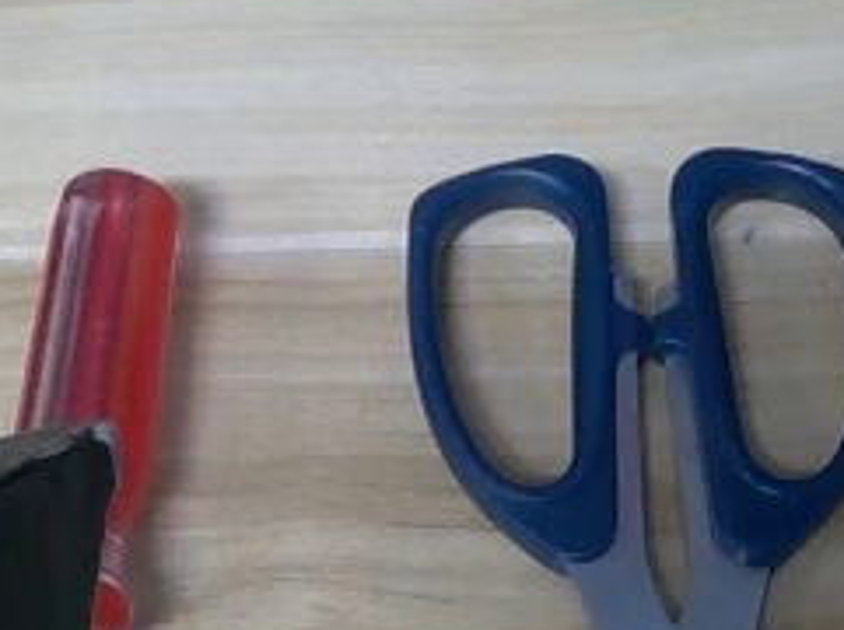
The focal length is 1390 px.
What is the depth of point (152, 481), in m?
0.229
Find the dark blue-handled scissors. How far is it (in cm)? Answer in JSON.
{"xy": [730, 477], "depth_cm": 21.1}
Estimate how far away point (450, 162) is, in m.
0.258
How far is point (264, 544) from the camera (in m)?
0.221
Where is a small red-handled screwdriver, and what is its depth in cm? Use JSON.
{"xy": [110, 327], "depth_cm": 22.4}
